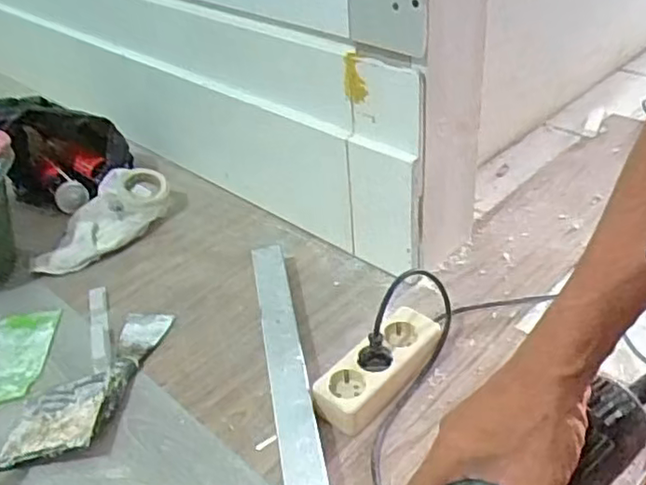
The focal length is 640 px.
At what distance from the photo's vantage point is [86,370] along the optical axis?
27.77 inches

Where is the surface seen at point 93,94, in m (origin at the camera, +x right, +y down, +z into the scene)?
(-0.403, -0.260, 1.129)

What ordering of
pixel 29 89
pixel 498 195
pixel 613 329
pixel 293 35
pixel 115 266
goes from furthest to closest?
1. pixel 29 89
2. pixel 498 195
3. pixel 115 266
4. pixel 293 35
5. pixel 613 329

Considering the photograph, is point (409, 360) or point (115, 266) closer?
point (409, 360)

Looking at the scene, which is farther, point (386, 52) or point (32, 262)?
point (32, 262)

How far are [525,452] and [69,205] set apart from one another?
79.5 centimetres

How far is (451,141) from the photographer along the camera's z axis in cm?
73.7

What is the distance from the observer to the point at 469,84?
0.712 m

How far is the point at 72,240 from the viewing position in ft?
2.871

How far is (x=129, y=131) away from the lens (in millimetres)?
1131

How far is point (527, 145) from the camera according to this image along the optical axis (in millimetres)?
1052

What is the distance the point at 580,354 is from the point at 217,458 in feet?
1.275

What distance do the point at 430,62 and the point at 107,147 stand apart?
56.0cm

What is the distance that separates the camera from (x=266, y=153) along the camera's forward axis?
2.883ft

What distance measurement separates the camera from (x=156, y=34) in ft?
2.983

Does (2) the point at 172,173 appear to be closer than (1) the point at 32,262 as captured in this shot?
No

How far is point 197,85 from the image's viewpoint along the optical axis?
91.6 cm

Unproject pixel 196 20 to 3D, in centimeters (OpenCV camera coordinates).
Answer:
(-16.4, -28.8, 83.2)

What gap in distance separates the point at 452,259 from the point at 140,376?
0.409 meters

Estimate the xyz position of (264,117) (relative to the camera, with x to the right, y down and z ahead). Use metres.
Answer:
(-0.080, -0.169, 0.870)

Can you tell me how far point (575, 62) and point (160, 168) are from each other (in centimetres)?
86.0

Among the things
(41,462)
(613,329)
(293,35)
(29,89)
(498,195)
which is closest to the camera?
(613,329)

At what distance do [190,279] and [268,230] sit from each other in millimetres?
132
